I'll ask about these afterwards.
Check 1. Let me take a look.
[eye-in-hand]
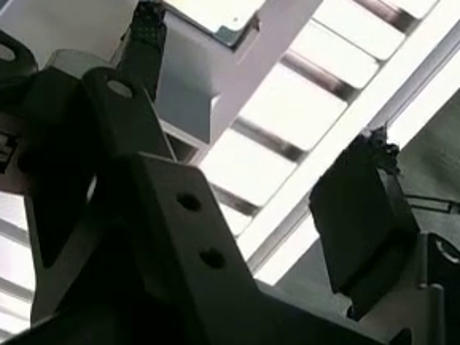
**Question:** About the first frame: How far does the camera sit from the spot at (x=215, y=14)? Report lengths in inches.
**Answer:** 9.6 inches

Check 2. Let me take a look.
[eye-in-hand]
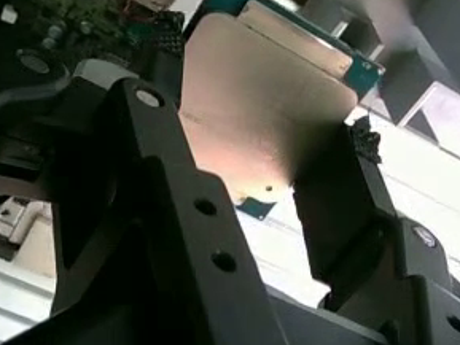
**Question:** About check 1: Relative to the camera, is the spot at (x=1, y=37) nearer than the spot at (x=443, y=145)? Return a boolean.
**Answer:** true

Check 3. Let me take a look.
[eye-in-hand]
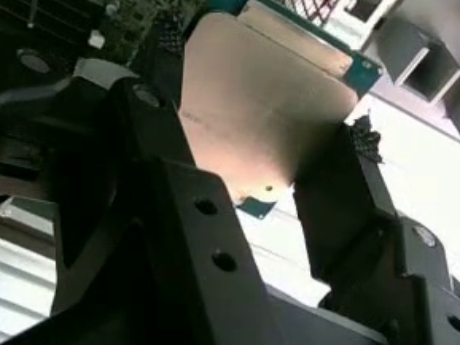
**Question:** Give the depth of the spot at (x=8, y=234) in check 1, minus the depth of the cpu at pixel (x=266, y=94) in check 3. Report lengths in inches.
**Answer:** 7.5 inches

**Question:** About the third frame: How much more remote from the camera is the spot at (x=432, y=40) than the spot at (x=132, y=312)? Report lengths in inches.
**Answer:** 12.5 inches

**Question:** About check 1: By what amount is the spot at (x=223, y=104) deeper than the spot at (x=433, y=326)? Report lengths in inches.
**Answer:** 7.5 inches

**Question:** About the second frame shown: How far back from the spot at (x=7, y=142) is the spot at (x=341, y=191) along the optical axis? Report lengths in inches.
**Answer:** 1.5 inches

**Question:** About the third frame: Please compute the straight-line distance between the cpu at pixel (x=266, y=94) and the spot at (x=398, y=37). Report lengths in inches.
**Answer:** 10.8 inches

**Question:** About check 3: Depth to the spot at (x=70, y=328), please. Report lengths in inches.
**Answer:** 2.7 inches

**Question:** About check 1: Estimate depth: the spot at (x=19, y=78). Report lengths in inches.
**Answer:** 4.0 inches

